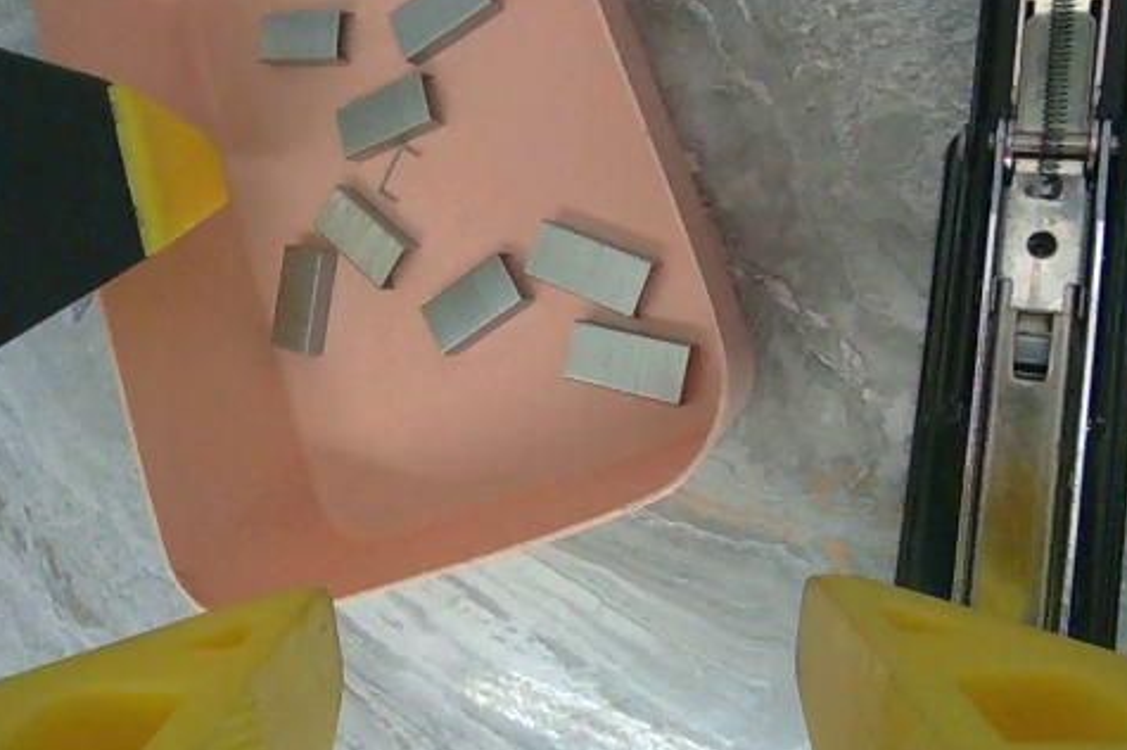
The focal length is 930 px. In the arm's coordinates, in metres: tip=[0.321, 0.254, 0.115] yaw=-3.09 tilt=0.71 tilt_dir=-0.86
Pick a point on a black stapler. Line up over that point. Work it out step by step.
Black stapler: pixel (1042, 181)
Spot straight below the gripper: (800, 499)
Error right in the image ≈ 0.046 m
Error up in the image ≈ 0.052 m
Image right, in the arm's axes = (cos(yaw), sin(yaw)) = (cos(-3.09), sin(-3.09)) = (-0.999, -0.052)
Image up, in the arm's axes = (-sin(yaw), cos(yaw)) = (0.052, -0.999)
Move = error right × image right + error up × image up = 0.046 × (-0.999, -0.052) + 0.052 × (0.052, -0.999) = (-0.043, -0.054) m
New position = tip + move = (0.321, 0.254) + (-0.043, -0.054) = (0.278, 0.200) m
Length of the move = √((-0.043)² + (-0.054)²) = 0.069 m
Lined up already (within 0.02 m)? 0.069 ≥ 0.02, so no
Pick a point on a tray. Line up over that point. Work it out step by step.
Tray: pixel (392, 492)
Spot straight below the gripper: (800, 499)
Error right in the image ≈ -0.095 m
Error up in the image ≈ -0.002 m
Image right, in the arm's axes = (cos(yaw), sin(yaw)) = (cos(-3.09), sin(-3.09)) = (-0.999, -0.052)
Image up, in the arm's axes = (-sin(yaw), cos(yaw)) = (0.052, -0.999)
Move = error right × image right + error up × image up = -0.095 × (-0.999, -0.052) + (-0.002) × (0.052, -0.999) = (0.095, 0.007) m
New position = tip + move = (0.321, 0.254) + (0.095, 0.007) = (0.416, 0.261) m
Length of the move = √(0.095² + 0.007²) = 0.095 m
Lined up already (within 0.02 m)? 0.095 ≥ 0.02, so no
